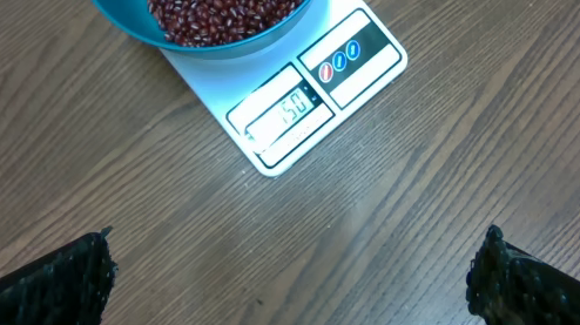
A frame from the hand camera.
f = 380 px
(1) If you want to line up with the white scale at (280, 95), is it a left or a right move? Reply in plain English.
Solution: To bring the tool in line with the white scale, nudge it left.
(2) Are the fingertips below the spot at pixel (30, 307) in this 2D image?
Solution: No.
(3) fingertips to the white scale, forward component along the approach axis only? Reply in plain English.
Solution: Along where the gripper points, the separation between its tips and the white scale is 207 mm.
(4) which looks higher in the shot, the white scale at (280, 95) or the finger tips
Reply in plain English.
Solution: In the shot, the white scale at (280, 95) appears higher than the finger tips.
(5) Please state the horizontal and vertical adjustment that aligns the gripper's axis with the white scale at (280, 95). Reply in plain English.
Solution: To line the gripper up with the white scale at (280, 95) in its own frame, it should move 14 mm left and 42 mm down.
